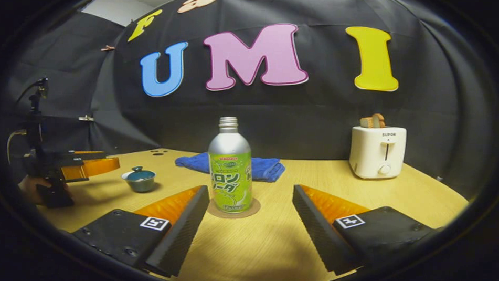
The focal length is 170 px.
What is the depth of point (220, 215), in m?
0.257
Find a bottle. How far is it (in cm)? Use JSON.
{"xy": [230, 168], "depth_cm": 24.6}
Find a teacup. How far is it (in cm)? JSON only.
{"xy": [139, 178], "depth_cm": 30.0}
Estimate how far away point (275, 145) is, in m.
0.618
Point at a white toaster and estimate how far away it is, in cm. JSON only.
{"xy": [378, 150], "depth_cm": 32.6}
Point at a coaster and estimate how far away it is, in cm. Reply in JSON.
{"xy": [235, 215], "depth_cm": 25.9}
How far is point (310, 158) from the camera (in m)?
0.595
